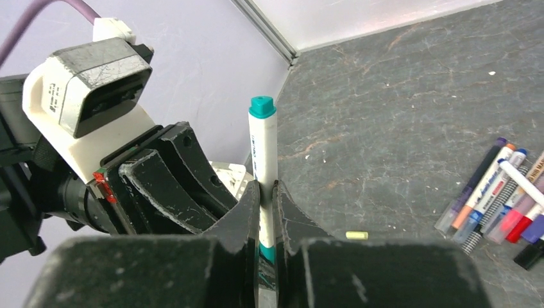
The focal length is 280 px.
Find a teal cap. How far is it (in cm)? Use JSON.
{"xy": [263, 108], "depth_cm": 12.8}
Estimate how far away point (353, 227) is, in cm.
42.7
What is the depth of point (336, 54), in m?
0.672
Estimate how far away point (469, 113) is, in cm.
39.4
